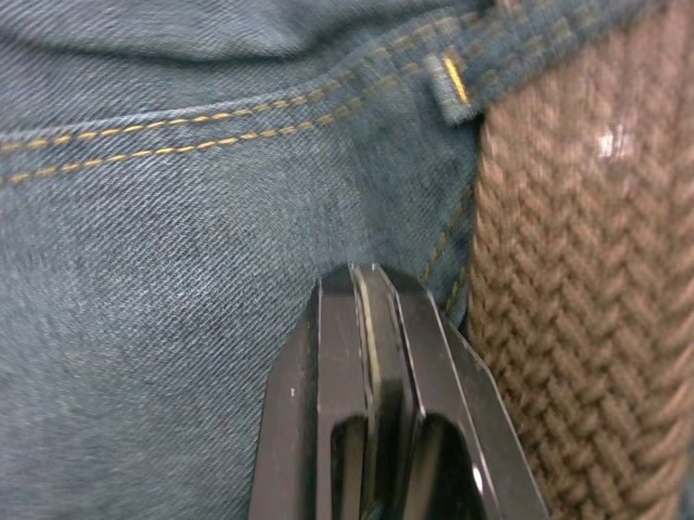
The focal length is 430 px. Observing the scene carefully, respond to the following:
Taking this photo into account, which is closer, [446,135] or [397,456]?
[397,456]

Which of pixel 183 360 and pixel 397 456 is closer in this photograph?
pixel 397 456

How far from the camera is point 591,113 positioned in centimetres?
6.7

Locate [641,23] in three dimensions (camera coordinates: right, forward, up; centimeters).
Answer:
(4.5, 6.3, 3.5)

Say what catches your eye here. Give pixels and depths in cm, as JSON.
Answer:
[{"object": "braid", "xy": [565, 325], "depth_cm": 6.9}]

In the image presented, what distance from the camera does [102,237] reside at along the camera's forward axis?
0.260 ft

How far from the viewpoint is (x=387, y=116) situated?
0.089 meters

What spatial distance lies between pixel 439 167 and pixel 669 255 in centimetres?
4.3

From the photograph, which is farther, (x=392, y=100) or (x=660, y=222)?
(x=392, y=100)

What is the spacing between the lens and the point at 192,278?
8.4 centimetres

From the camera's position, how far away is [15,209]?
0.075 meters

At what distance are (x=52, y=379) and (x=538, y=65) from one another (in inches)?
4.01

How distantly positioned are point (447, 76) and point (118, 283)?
7.4 centimetres

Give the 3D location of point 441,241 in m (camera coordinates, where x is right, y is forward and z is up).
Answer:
(0.021, 0.091, 0.003)

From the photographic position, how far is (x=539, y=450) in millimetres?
69

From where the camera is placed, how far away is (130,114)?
0.082 m

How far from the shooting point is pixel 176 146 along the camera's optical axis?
8.4cm

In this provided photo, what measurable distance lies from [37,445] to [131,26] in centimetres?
7.9
